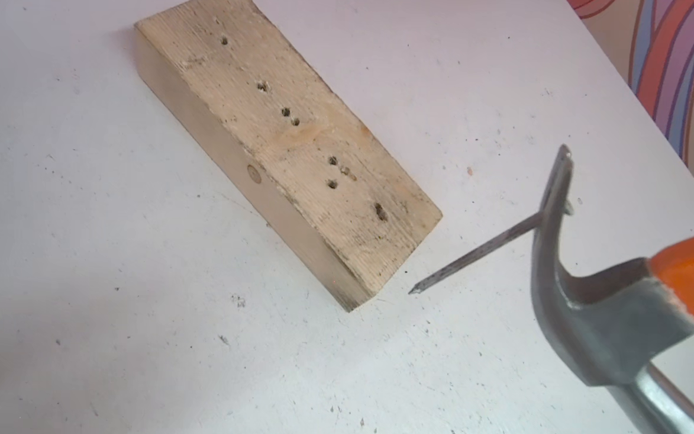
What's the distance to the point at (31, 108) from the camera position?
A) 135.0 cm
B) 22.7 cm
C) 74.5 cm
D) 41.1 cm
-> B
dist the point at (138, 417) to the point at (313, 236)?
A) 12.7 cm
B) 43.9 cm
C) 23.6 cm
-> A
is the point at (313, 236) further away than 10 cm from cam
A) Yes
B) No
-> A
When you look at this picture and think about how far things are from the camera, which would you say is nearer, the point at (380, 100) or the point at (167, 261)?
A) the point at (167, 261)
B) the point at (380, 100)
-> A
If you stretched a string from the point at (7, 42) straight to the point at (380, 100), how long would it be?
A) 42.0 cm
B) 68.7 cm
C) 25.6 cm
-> C
